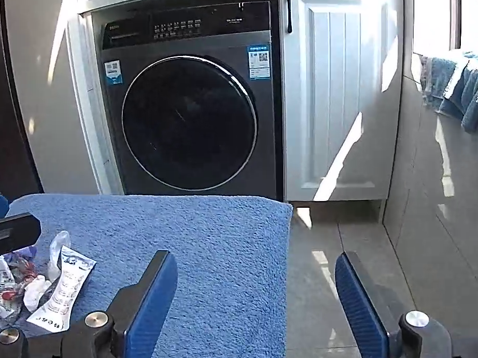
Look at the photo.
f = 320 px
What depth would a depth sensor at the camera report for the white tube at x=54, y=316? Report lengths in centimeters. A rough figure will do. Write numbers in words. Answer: twenty-eight centimetres
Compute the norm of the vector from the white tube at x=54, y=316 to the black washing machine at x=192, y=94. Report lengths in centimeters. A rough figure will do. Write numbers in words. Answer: eighty-two centimetres
